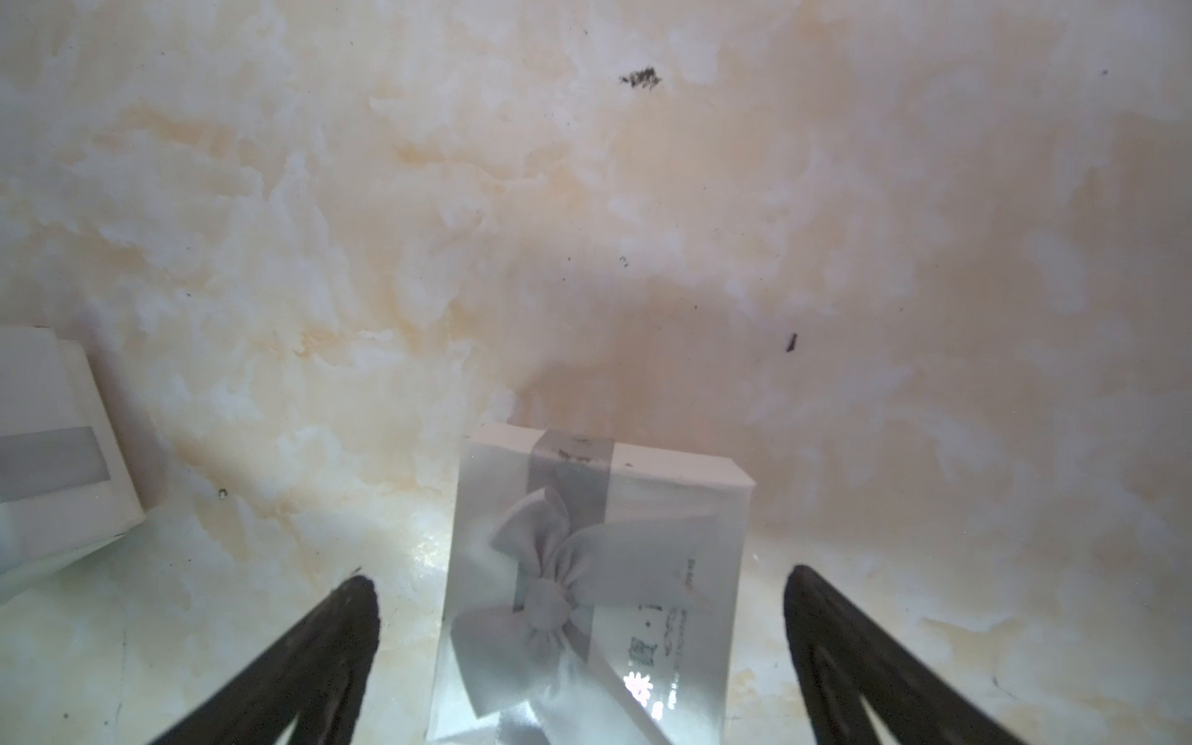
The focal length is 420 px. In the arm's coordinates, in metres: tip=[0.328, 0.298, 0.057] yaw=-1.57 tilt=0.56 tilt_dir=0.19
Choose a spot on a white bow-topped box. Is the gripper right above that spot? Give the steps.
White bow-topped box: at (593, 580)
Going straight down, the gripper lands at: (584, 590)
Offset right in the image ≈ 0.002 m
Offset up in the image ≈ 0.002 m
Image right, in the arm's axes = (cos(yaw), sin(yaw)) = (cos(-1.57), sin(-1.57)) = (0.001, -1.000)
Image up, in the arm's axes = (-sin(yaw), cos(yaw)) = (1.000, 0.001)
Move = offset right * image right + offset up * image up = 0.002 * (0.001, -1.000) + 0.002 * (1.000, 0.001) = (0.002, -0.002) m
New position = tip + move = (0.328, 0.298) + (0.002, -0.002) = (0.330, 0.296) m
Distance to move = sqrt(0.002^2 + (-0.002)^2) = 0.003 m
Lined up (within 0.02 m)? 0.003 < 0.02, so yes
